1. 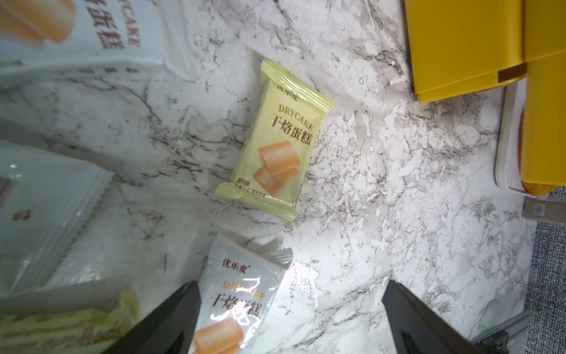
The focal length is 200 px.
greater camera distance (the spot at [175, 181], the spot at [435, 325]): the spot at [175, 181]
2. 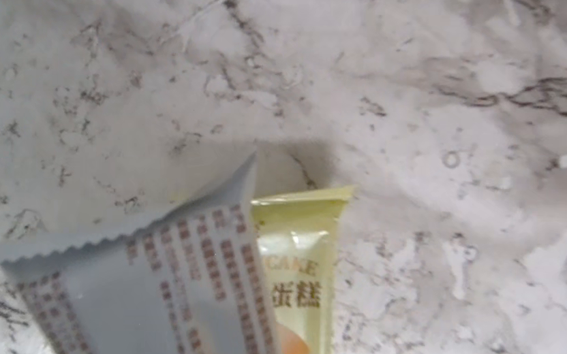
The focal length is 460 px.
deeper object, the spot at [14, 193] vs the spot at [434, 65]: the spot at [434, 65]
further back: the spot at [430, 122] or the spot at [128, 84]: the spot at [430, 122]
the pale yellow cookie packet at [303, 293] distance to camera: 138 millimeters
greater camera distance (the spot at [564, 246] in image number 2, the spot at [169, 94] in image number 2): the spot at [564, 246] in image number 2
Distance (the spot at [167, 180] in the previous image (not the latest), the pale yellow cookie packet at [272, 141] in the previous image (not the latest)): 60 millimeters
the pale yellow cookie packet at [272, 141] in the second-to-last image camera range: 116 millimeters
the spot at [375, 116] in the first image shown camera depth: 178 millimeters
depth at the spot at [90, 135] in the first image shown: 89 millimeters
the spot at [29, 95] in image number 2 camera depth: 125 millimeters
